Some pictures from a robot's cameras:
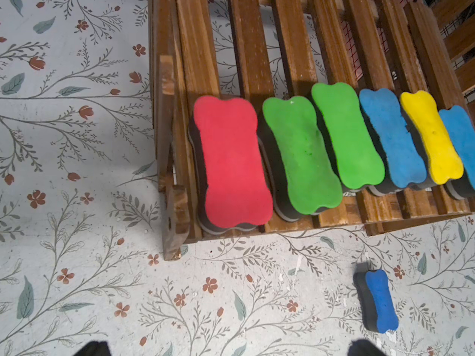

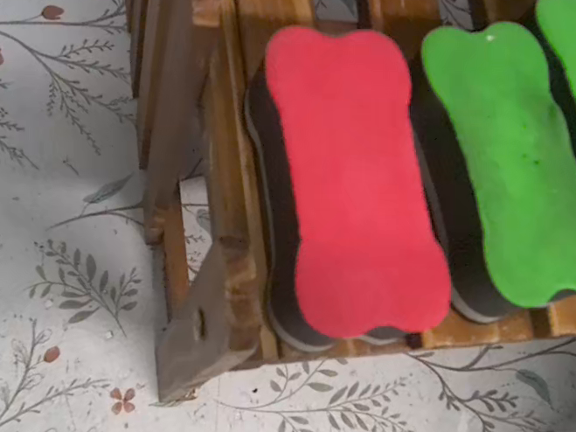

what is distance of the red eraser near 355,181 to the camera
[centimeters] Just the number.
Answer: 13.1
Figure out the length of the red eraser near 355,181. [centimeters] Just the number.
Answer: 6.5
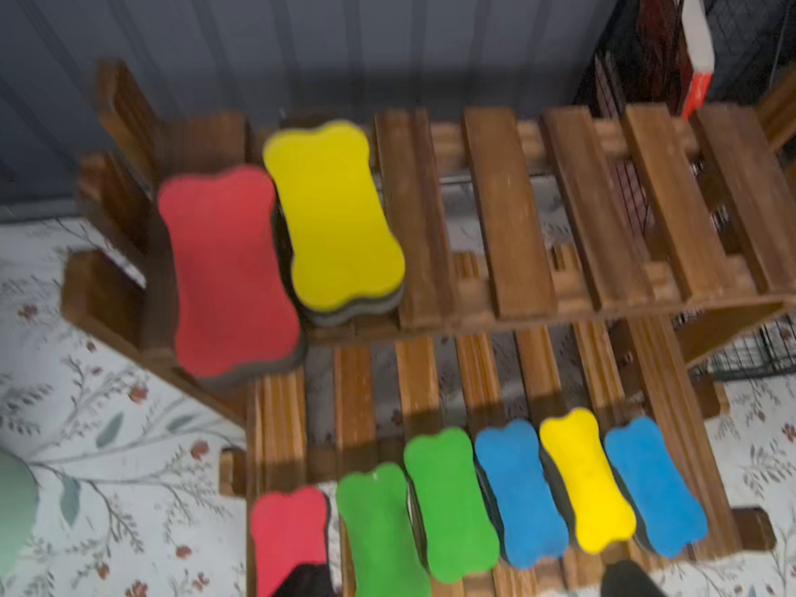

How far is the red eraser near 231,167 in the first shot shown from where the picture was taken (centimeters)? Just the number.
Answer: 13.1
